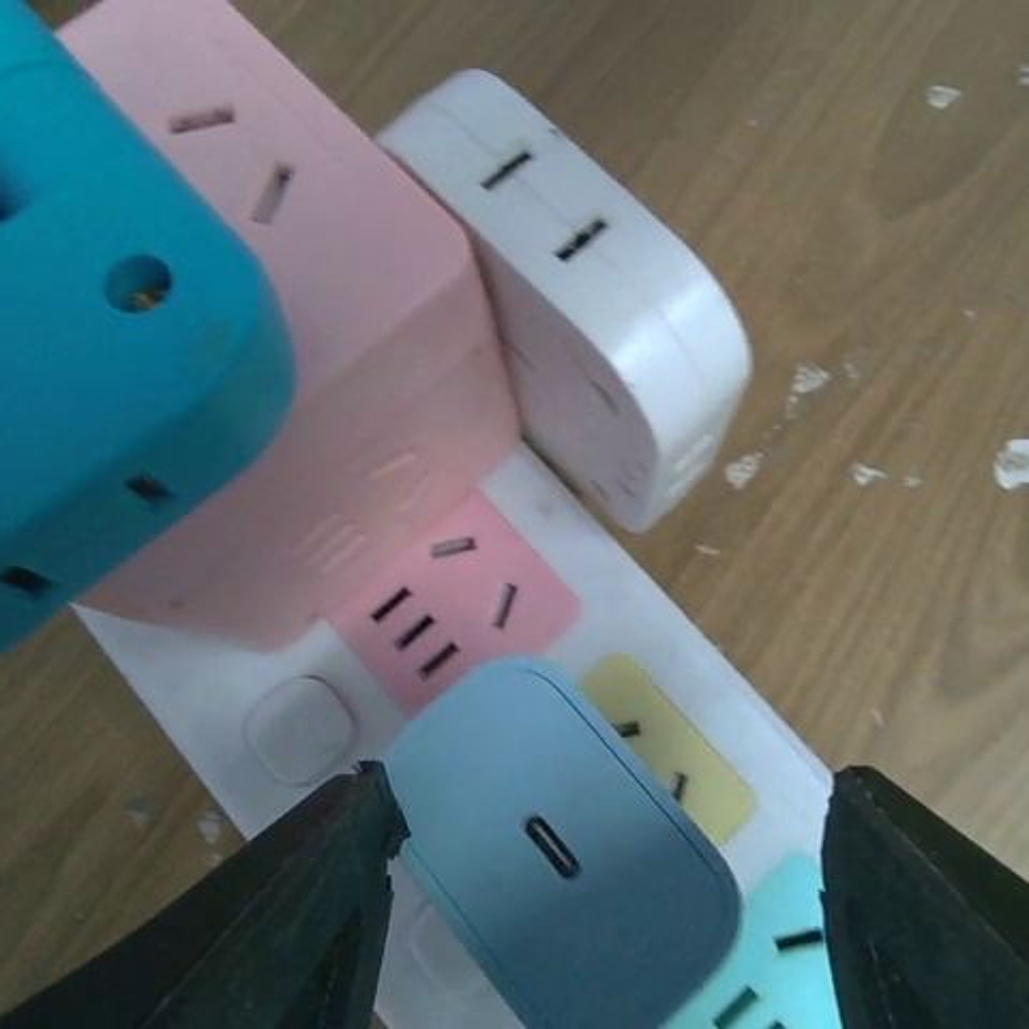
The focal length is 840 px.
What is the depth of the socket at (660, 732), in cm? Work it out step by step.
Real span ≈ 3.4 cm
Edge pixels: (600, 663), (740, 825)
Apparent span = sqrt((740 - 600)^2 + (825 - 663)^2) = 214 px
Depth = focal length * real span / apparent span = 840 * 3.4 / 214 = 13.3 cm
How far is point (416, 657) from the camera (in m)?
0.140
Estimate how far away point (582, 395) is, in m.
0.109
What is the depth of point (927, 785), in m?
0.162
